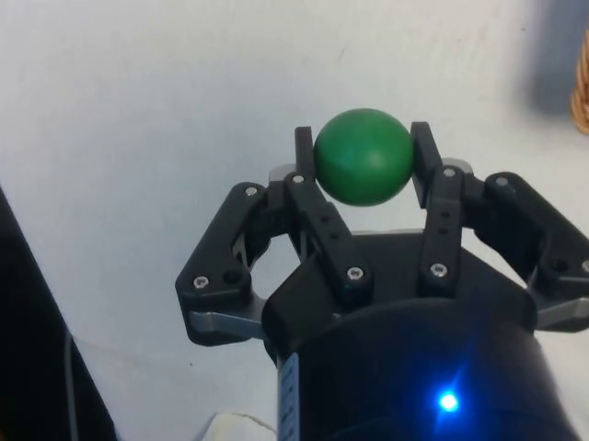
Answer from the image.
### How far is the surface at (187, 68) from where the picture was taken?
42.3 cm

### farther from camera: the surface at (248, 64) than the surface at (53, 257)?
no

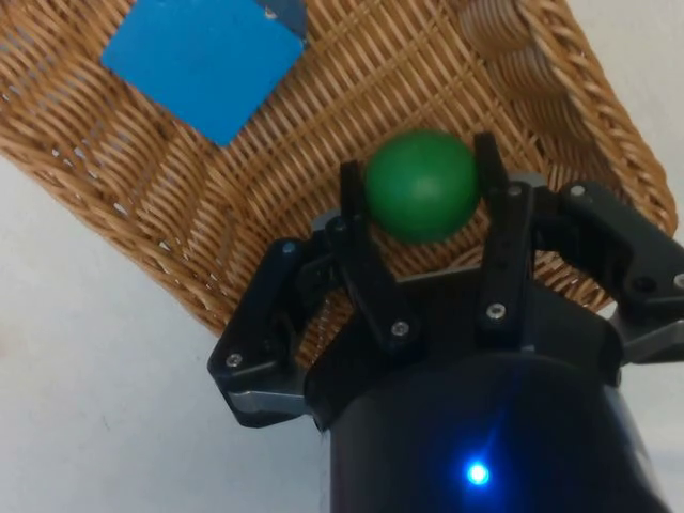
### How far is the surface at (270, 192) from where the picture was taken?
30.8 cm

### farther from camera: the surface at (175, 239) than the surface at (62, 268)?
no

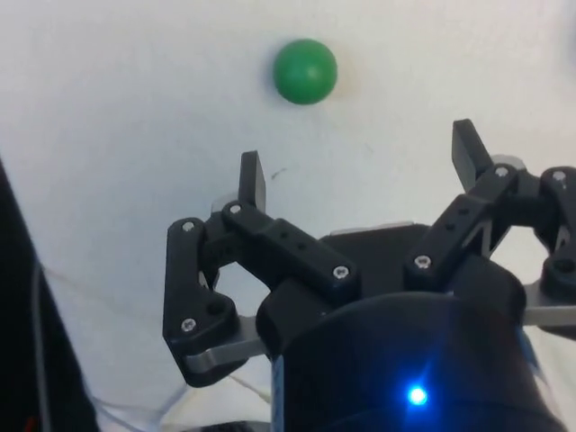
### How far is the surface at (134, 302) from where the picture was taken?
56.1 cm

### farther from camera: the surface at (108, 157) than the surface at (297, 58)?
yes

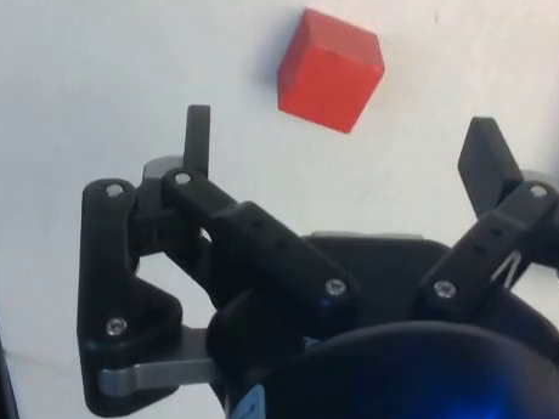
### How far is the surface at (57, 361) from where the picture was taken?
68.0 cm

